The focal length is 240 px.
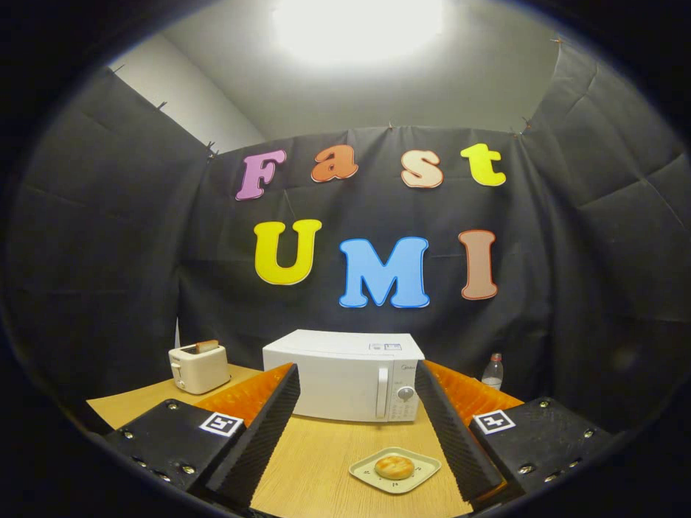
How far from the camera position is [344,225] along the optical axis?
37.95 inches

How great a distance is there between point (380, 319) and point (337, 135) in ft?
3.40

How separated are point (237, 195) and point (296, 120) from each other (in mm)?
1699

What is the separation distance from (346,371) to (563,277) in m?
0.81

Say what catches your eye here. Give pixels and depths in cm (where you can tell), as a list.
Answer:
- shut microwave (344, 378): 50.0 cm
- bun (394, 467)
- bench (316, 467)

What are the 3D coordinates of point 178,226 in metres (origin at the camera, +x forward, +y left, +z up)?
(1.036, 0.874, 0.204)

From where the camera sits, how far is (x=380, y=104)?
184.3 centimetres

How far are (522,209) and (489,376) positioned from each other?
2.515 ft

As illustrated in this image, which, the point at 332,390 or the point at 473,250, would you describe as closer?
the point at 332,390

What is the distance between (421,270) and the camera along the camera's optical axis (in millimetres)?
856

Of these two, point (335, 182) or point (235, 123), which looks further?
point (235, 123)

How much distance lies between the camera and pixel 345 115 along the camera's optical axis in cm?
204.7

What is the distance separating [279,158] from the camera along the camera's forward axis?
3.693ft

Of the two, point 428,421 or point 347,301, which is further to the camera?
point 347,301

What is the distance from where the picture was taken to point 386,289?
867mm

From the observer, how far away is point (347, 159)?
1048mm

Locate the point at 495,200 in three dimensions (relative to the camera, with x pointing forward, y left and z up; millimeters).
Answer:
(849, -626, 292)

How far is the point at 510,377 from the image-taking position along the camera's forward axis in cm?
64.6
